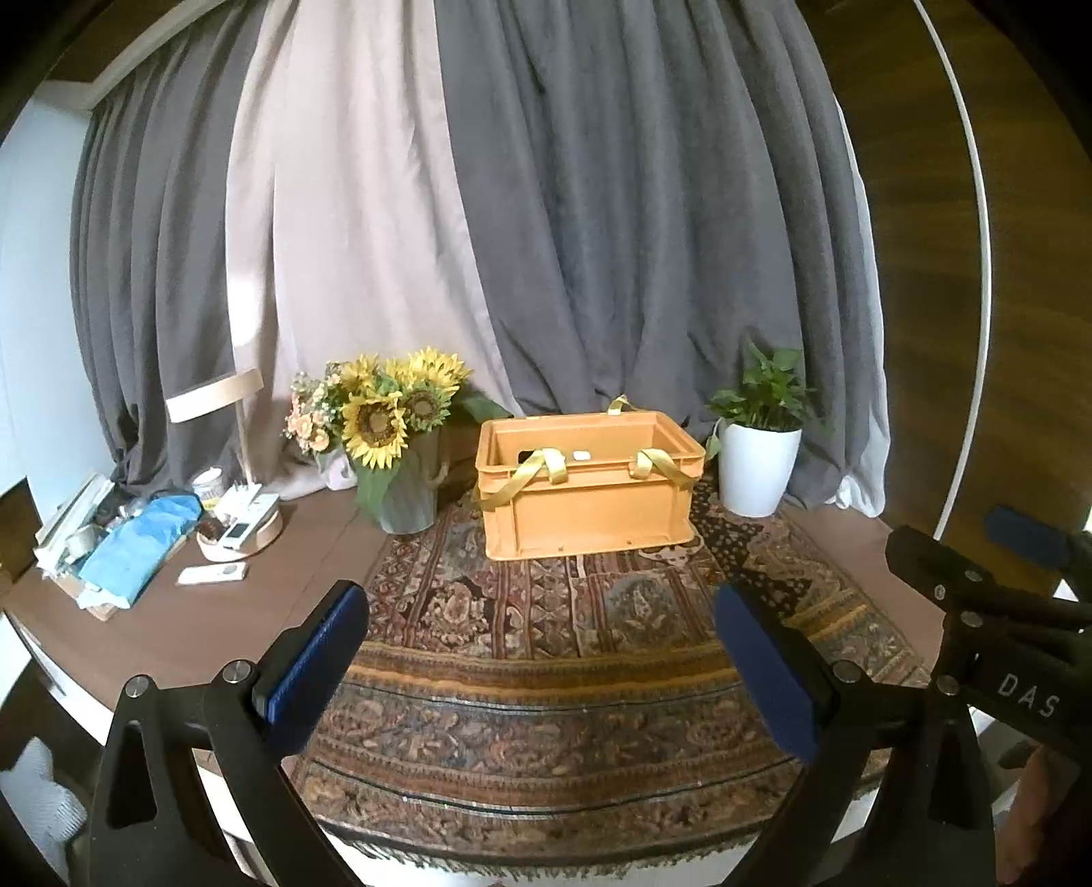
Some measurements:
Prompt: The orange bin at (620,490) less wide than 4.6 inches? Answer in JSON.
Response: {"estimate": false}

